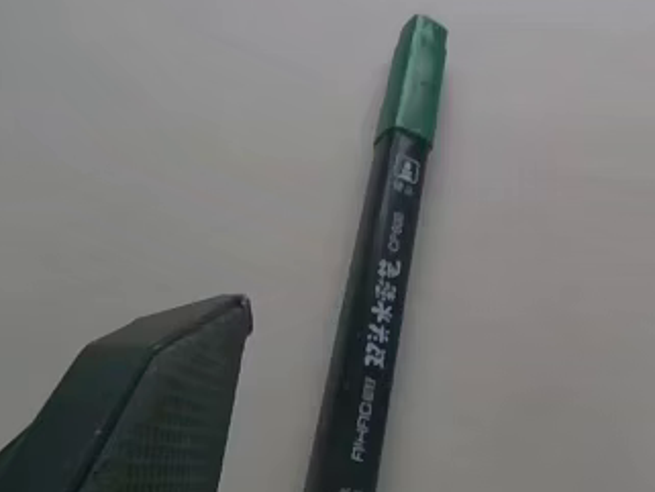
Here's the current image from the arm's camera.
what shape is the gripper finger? it's an angular wedge that narrows toward its tip.
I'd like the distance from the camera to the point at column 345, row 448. 5.3 in
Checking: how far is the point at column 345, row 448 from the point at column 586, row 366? 1.8 in
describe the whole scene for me a dark pen with a shiny green end and pale printing down its side lies at a slight tilt on a plain greyish surface. a dark, ridged gripper finger pokes in from the lower left. nothing else is lying around.
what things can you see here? a dark marker with a green cap, and part of a dark gripper finger, on a plain pale surface.
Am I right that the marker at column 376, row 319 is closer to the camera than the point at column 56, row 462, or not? nope
